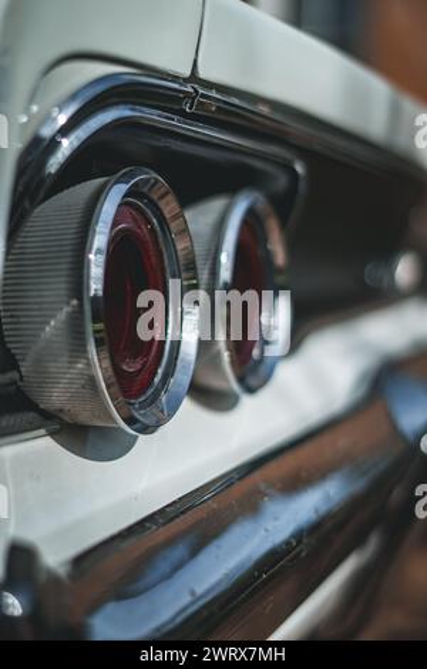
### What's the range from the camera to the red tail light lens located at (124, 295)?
around 84.6 cm

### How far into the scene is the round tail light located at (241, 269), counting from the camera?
around 98.7 cm

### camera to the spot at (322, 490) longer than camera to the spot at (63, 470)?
yes

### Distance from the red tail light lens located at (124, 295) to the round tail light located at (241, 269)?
around 15.6 cm

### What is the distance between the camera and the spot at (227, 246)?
around 92.6 cm

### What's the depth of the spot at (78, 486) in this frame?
around 81.6 cm

